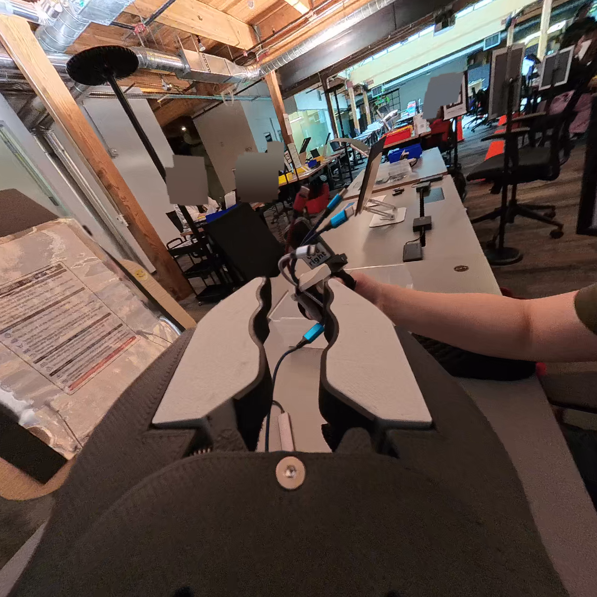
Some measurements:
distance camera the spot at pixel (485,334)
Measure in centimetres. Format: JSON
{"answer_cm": 35.1}
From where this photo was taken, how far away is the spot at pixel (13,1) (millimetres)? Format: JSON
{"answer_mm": 1796}
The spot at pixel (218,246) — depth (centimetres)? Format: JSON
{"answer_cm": 108.7}
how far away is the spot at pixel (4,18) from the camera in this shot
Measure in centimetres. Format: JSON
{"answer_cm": 192.2}
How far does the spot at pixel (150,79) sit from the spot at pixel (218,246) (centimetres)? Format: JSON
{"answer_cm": 547.1}
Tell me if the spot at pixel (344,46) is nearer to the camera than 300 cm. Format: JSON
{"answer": false}
